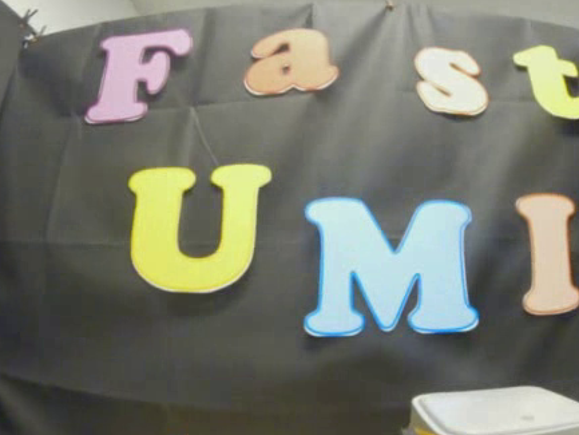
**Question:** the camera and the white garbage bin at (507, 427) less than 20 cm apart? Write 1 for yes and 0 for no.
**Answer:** 0

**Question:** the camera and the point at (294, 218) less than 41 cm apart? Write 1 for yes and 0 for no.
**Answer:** 0

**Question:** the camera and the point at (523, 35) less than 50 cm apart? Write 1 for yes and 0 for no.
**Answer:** 0

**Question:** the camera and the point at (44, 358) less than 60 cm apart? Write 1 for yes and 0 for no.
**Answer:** 0

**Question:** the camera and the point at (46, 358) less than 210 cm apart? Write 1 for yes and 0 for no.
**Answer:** 1

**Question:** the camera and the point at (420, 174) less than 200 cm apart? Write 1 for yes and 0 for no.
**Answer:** 1

